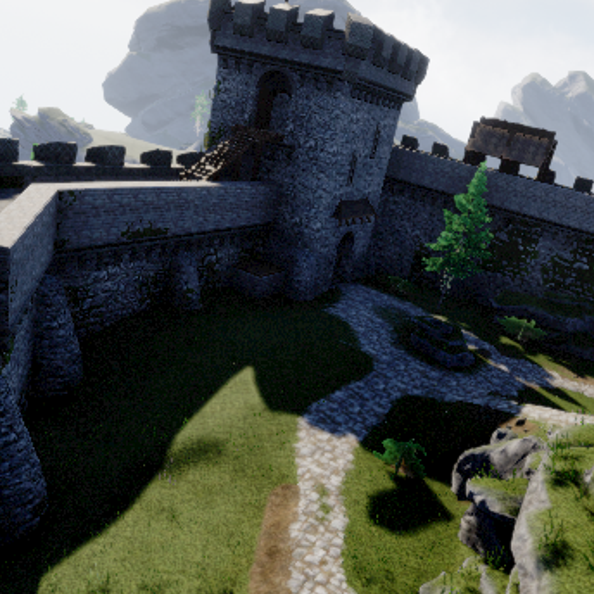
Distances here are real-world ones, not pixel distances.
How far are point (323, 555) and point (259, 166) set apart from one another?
2715cm

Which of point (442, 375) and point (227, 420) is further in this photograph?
point (442, 375)

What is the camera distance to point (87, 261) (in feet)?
85.1

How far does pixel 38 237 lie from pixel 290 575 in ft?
44.9

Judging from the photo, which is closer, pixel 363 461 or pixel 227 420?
pixel 363 461

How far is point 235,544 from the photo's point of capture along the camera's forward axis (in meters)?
16.9

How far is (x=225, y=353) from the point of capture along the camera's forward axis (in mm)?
27437

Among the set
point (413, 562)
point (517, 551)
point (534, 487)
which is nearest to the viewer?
point (517, 551)

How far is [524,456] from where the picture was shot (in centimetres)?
1792

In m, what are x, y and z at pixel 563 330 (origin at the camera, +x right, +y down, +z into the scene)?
(18.56, 2.32, 36.91)

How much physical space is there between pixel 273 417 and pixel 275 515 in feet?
17.2

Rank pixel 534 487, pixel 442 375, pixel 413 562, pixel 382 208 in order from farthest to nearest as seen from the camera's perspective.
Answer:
pixel 382 208 → pixel 442 375 → pixel 413 562 → pixel 534 487

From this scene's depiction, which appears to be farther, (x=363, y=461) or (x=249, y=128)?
(x=249, y=128)

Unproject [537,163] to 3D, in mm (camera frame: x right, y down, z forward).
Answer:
(18413, -10200, 40800)

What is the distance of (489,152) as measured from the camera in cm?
4242

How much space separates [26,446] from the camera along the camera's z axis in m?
17.3

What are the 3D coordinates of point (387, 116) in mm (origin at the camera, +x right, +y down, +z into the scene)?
(6651, -13030, 39588)

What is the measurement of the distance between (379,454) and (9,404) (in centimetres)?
1226

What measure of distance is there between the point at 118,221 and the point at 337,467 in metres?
14.9

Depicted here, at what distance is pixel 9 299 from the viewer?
1614 cm

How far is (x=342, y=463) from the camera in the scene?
65.8 feet

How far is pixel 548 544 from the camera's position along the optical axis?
11463 mm

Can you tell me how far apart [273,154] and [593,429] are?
26235mm
